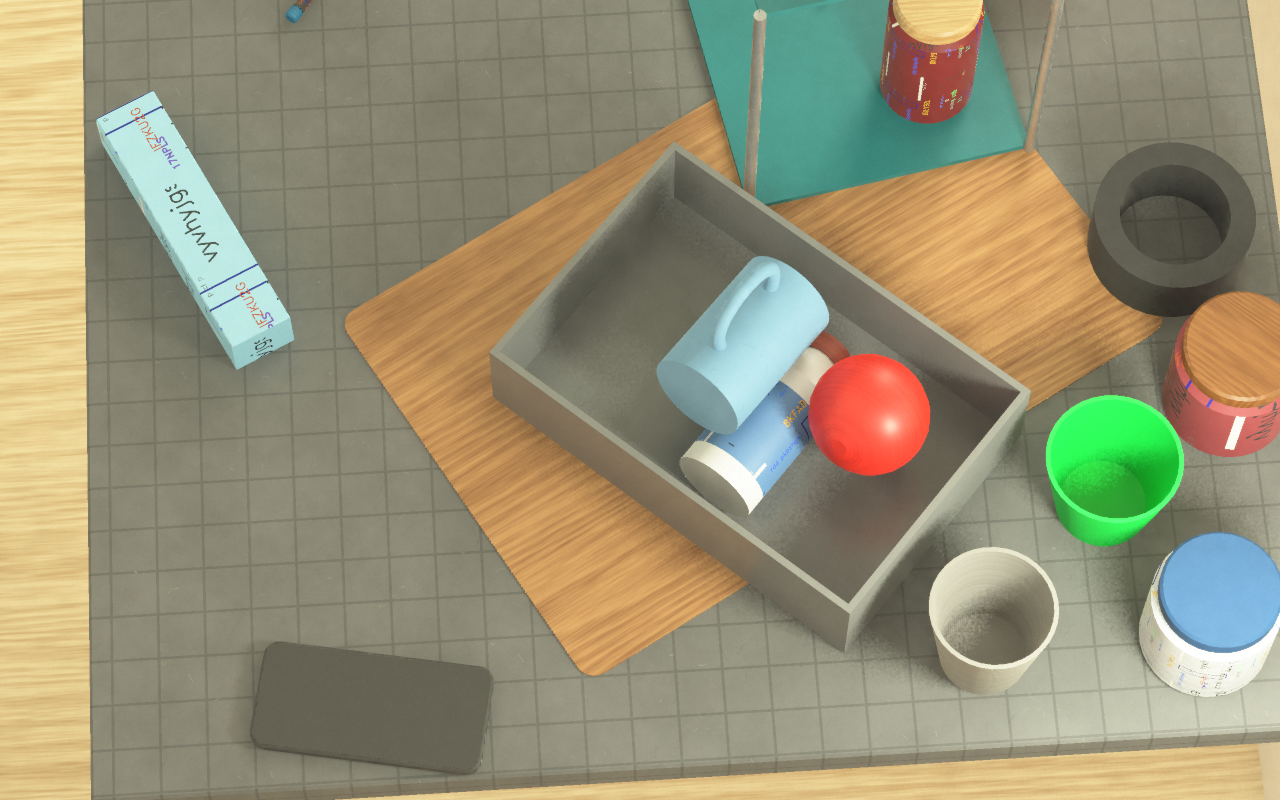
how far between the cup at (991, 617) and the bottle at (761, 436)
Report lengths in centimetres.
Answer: ~20 centimetres
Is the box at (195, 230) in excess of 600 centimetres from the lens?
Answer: No
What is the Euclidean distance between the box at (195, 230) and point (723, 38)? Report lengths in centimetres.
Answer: ~40 centimetres
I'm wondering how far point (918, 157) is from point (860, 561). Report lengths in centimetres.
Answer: ~31 centimetres
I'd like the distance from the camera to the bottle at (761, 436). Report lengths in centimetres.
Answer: ~266 centimetres
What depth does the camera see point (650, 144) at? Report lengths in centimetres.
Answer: ~282 centimetres
